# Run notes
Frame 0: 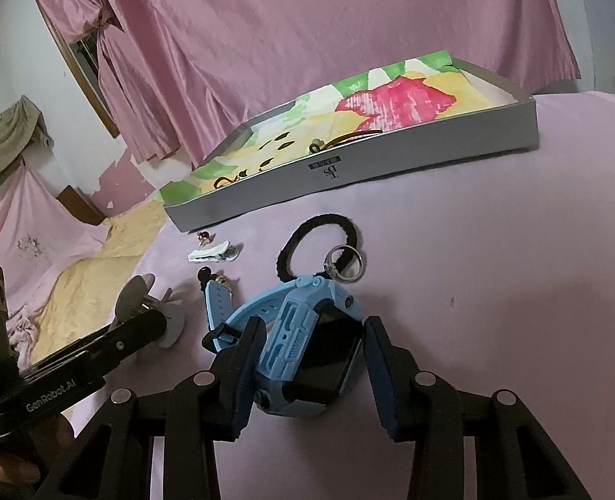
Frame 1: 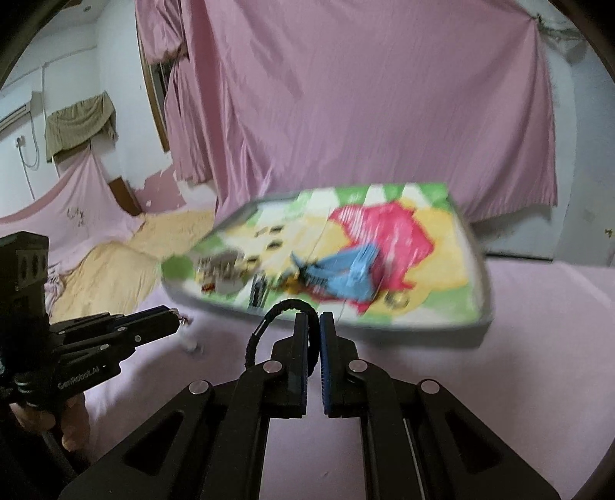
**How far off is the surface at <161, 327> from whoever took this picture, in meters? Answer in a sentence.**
The surface at <161, 327> sits 0.150 m from the camera.

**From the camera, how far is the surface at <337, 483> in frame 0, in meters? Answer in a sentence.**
The distance from the camera to the surface at <337, 483> in frame 0 is 0.084 m.

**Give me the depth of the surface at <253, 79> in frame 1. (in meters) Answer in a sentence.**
The camera is separated from the surface at <253, 79> in frame 1 by 0.793 m.

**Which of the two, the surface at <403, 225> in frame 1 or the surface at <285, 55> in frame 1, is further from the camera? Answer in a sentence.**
Comparing how far the surface at <403, 225> in frame 1 and the surface at <285, 55> in frame 1 are from the camera, the farther is the surface at <285, 55> in frame 1.

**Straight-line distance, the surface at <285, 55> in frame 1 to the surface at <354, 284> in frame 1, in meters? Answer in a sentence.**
A straight line from the surface at <285, 55> in frame 1 to the surface at <354, 284> in frame 1 would be 0.990 m long.

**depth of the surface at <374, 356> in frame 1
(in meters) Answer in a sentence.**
The picture puts the surface at <374, 356> in frame 1 at a depth of 0.165 m.

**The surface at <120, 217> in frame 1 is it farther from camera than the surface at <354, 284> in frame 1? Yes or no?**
Yes.

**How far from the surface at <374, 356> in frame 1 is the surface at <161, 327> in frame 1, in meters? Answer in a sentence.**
The 3D distance between the surface at <161, 327> in frame 1 and the surface at <374, 356> in frame 1 comes to 0.166 m.

